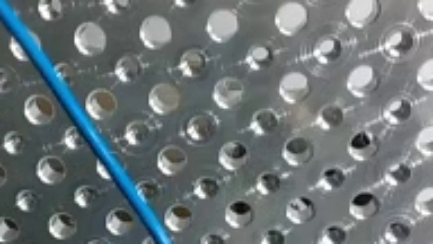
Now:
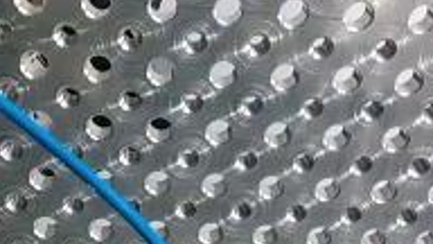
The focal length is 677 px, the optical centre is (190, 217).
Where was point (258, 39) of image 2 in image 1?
out of view
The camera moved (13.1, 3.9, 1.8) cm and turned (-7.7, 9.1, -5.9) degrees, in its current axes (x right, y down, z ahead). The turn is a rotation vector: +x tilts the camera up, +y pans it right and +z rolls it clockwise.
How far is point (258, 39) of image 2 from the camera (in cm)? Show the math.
In image 1: out of view, so can't triangulate
Estimated depth ≈ 21.4 cm
